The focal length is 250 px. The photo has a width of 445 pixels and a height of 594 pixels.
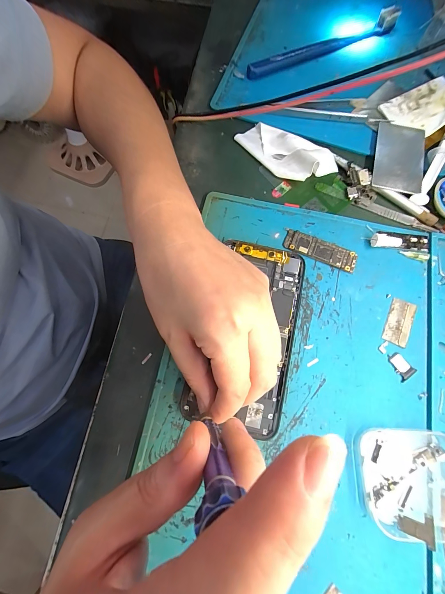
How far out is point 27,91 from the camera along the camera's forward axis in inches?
7.90

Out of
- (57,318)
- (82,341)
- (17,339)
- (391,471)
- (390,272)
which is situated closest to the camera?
(391,471)

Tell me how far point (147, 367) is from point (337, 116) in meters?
0.30

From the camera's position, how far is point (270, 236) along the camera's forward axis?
0.23 m

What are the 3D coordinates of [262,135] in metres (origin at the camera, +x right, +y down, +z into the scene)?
(0.041, -0.166, 0.261)

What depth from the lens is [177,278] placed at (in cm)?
14.0

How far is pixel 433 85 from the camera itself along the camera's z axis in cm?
26.2

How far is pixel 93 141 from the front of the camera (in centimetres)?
23.9

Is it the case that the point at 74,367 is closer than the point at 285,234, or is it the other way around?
the point at 285,234

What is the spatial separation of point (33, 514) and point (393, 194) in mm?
1224

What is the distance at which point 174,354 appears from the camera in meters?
0.16

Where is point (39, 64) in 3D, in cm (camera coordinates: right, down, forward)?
(-14.4, -18.2, 19.6)

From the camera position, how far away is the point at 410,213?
0.24 meters

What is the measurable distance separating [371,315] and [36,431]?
1.538ft

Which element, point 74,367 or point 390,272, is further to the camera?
point 74,367

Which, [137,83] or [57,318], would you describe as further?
[57,318]

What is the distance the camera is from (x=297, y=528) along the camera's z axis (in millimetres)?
54

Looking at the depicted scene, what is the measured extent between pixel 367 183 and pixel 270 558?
10.88 inches

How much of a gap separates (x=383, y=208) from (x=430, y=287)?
0.08 metres

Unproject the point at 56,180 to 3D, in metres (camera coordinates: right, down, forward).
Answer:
(-0.720, -0.503, 1.082)

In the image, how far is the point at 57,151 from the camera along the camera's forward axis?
1.10m

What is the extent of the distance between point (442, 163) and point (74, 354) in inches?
17.95

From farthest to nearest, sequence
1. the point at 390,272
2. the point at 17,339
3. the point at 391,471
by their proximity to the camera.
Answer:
the point at 17,339, the point at 390,272, the point at 391,471
